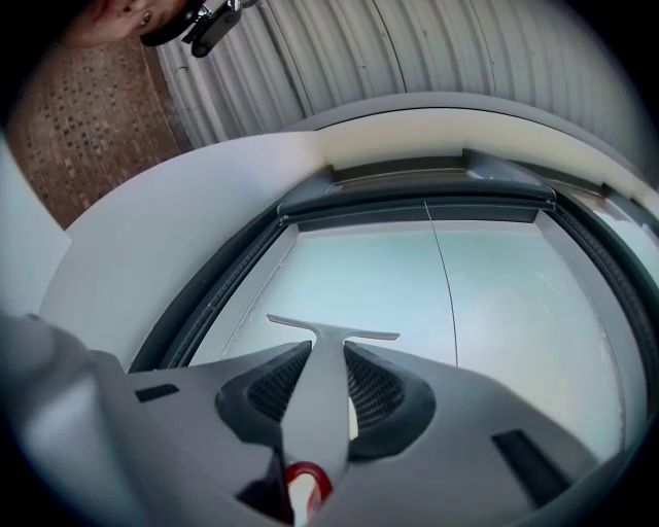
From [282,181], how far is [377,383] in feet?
2.275

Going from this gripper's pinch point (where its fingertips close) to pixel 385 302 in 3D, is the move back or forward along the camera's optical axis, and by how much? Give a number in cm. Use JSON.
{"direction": "forward", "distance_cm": 15.0}

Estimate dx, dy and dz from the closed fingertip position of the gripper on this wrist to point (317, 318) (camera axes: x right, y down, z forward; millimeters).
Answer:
(-9, 46, 166)

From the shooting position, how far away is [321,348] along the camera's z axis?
111 mm

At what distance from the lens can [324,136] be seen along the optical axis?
0.879 metres

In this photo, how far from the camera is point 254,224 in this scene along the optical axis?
1.368 feet

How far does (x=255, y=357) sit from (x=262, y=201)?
0.529 metres

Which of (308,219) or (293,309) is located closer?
(293,309)

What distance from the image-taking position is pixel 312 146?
81.5 cm

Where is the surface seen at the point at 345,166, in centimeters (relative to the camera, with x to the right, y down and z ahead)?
(13.2, -68.8, 98.3)

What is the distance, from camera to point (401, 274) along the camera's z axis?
289mm

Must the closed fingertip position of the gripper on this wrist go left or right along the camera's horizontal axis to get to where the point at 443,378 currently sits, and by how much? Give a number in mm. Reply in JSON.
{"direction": "right", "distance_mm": 63}

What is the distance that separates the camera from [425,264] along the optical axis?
0.288 metres

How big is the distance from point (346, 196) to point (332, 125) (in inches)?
37.49

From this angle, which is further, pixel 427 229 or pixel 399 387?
pixel 427 229

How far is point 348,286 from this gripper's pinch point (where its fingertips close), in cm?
20.8

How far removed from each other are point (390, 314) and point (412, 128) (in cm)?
109.5

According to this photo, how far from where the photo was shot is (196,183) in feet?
0.932

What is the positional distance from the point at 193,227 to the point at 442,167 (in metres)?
1.251

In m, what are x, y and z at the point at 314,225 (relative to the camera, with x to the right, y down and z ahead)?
(-0.040, -0.125, 0.500)

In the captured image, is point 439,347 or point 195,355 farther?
point 195,355

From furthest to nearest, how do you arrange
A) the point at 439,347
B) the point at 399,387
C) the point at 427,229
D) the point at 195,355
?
the point at 427,229, the point at 195,355, the point at 439,347, the point at 399,387

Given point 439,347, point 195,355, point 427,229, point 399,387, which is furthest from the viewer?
point 427,229

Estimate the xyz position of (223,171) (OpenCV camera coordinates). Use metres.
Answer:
(-0.286, -0.259, 0.350)

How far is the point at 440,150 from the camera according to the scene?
71.5cm

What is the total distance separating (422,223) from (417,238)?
0.068 m

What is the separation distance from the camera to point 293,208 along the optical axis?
1.497ft
